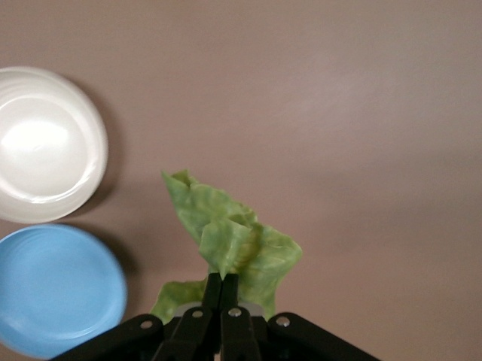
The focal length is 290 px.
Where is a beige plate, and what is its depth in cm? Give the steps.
Position in the image: (45, 144)
Edge pixels: (54, 73), (54, 220)
Apparent size = 220 - 73 = 147 px
Physical size ≈ 19.4 cm
Depth = focal length × physical size / apparent size = 290 × 19.4 / 147 = 38.3 cm
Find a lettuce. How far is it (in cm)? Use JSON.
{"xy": [230, 244], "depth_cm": 15.5}
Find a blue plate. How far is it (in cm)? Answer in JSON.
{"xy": [53, 289], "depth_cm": 41.5}
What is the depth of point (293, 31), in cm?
38.0
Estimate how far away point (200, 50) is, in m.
0.38
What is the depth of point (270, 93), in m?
0.39
